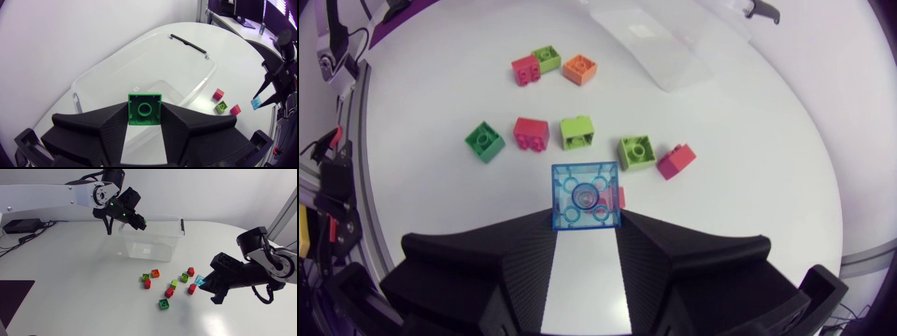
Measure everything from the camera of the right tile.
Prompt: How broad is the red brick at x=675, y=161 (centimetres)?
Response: 2.4 cm

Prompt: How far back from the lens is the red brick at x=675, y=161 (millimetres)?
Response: 202 mm

